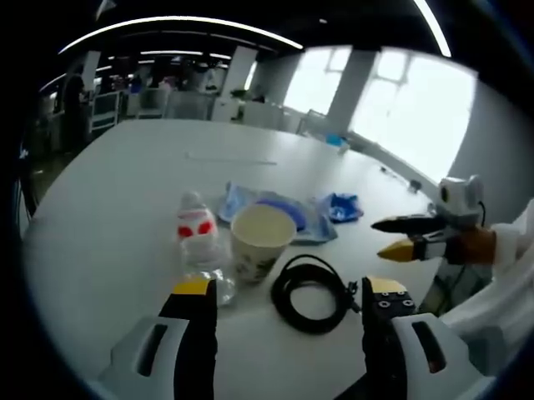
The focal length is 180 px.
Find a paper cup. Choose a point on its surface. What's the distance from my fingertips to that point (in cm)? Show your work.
Where the fingertips would meet: pixel (280, 273), depth ≈ 12.4 cm
Paper cup: pixel (262, 228), depth ≈ 21.5 cm
Forward = object depth − fingertip depth = 21.5 − 12.4 = 9.1 cm
Right of the fingertips ≈ -2.4 cm
Down from the fingertips ≈ -2.2 cm
Distance = √(forward² + right² + down²) = √(9.1² + (-2.4)² + (-2.2)²) = 9.7 cm
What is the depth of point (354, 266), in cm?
29.0
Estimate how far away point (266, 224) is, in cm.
21.6
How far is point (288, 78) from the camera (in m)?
3.73
